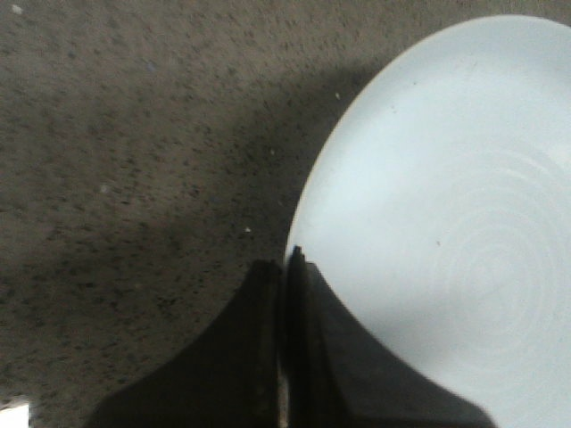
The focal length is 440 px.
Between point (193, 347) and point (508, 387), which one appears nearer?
point (193, 347)

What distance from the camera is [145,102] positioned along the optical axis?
0.641ft

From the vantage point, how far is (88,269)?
0.576ft

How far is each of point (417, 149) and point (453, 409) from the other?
12.4cm

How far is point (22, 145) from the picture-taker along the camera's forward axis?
0.175m

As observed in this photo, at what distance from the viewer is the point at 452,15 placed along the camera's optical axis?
275 mm

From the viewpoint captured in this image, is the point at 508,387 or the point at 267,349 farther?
the point at 508,387

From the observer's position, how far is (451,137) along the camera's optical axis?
0.573 ft

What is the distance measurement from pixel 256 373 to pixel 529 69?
0.169 metres

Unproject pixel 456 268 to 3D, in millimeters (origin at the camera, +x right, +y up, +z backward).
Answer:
(67, -29, -172)

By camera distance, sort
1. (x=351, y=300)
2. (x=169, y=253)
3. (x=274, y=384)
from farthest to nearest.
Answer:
1. (x=169, y=253)
2. (x=351, y=300)
3. (x=274, y=384)

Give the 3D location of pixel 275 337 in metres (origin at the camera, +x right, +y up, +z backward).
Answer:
(-0.002, -0.027, -0.084)

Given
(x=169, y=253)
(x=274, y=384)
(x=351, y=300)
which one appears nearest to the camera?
(x=274, y=384)

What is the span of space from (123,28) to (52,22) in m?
0.029

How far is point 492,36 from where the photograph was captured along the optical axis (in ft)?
0.539

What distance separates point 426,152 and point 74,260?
145mm

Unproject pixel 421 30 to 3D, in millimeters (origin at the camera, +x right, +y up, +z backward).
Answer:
(80, 97, -262)

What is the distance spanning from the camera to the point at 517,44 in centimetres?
16.9

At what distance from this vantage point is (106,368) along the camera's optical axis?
0.564 ft

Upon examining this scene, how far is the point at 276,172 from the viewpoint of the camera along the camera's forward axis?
8.27 inches

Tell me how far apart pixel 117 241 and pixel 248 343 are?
122 mm

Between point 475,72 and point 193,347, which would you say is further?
point 475,72
